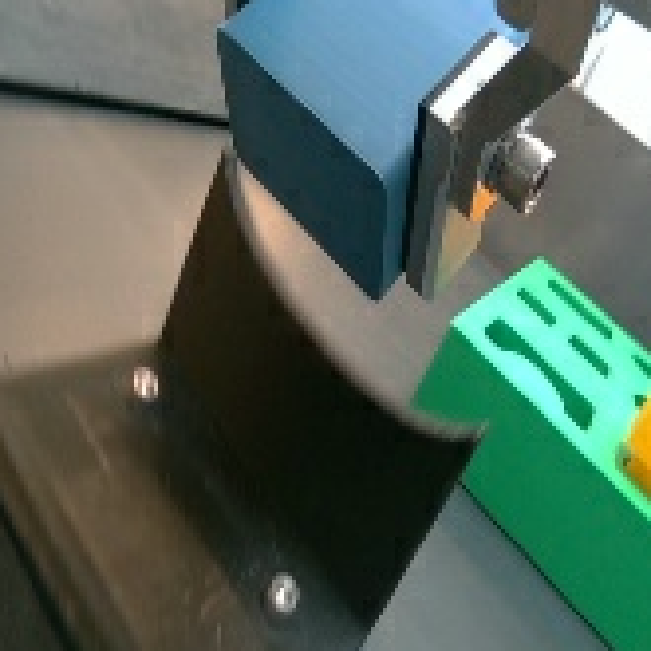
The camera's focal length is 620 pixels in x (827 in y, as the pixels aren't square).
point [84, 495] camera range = 18.6 cm.
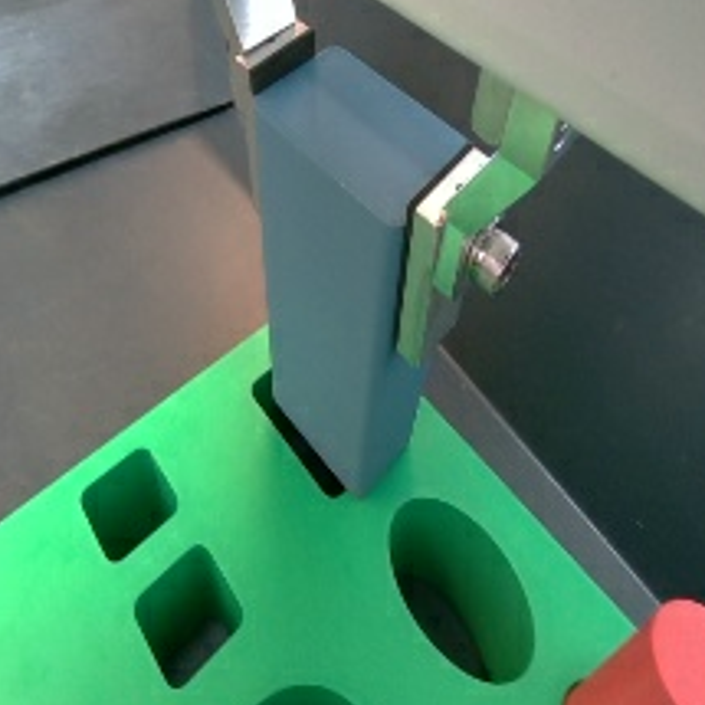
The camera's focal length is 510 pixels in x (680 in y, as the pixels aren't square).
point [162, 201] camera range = 34.3 cm.
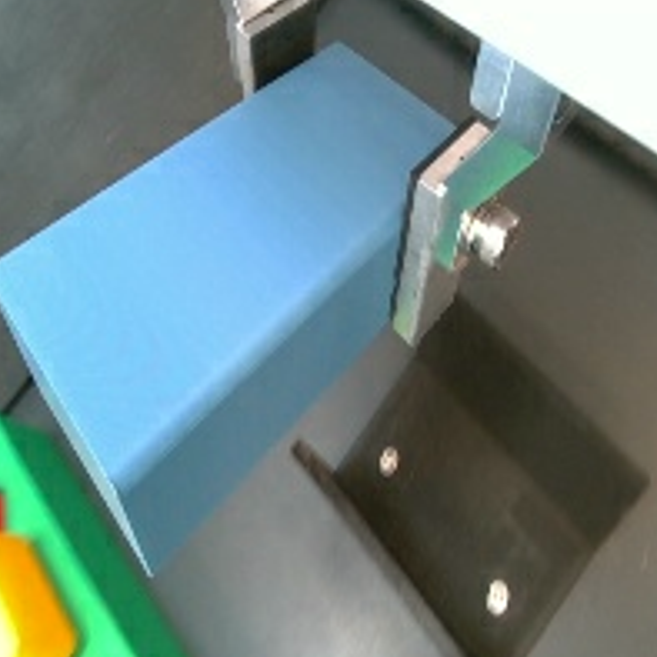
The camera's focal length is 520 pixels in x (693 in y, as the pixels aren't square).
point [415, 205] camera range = 12.2 cm.
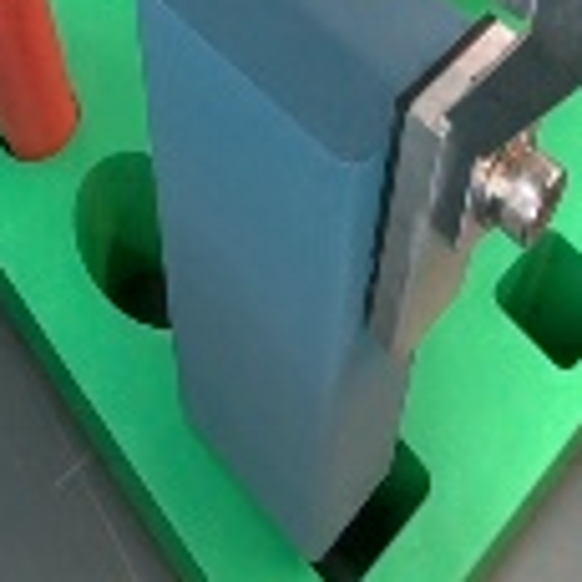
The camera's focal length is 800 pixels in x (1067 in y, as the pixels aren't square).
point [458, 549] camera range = 19.5 cm.
